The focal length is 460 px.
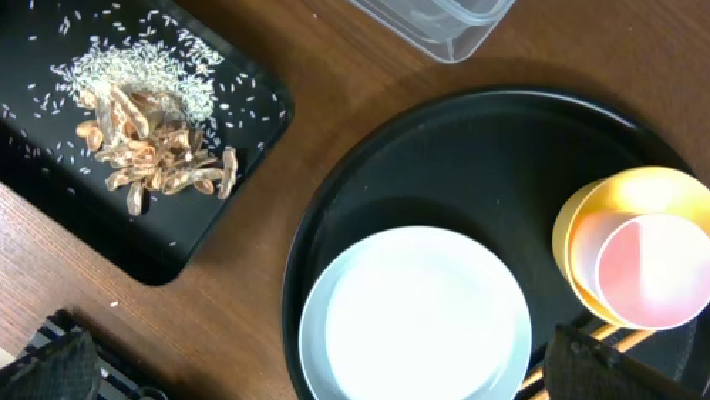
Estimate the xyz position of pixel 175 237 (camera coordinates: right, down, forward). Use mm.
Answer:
(-152, 31, 382)

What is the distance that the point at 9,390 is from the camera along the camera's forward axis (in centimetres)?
6.7

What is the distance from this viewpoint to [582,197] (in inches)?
14.10

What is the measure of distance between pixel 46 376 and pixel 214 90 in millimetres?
324

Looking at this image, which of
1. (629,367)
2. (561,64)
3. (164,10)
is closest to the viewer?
(629,367)

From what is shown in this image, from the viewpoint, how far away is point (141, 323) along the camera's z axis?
0.389m

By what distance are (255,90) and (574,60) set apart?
26.4 centimetres

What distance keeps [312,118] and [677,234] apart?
26.9 cm

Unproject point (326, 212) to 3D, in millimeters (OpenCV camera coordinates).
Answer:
(-24, 10, 384)

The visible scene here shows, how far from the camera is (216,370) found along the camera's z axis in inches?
15.62

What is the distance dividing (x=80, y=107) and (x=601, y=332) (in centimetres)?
47.4

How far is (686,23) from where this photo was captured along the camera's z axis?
39.0cm

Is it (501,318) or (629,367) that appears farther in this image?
(501,318)

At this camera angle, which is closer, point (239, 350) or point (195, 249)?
point (195, 249)

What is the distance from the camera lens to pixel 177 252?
0.383m

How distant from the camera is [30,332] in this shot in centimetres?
38.6

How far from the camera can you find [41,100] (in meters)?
0.363

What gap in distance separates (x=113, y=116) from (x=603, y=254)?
14.81 inches

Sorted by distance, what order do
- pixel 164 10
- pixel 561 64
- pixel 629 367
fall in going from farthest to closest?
pixel 561 64 → pixel 164 10 → pixel 629 367

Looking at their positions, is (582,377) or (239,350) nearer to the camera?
(582,377)

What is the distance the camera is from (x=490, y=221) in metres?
0.394

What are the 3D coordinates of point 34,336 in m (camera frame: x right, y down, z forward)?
(-0.268, 0.115, 0.371)

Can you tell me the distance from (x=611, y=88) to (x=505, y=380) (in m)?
0.258
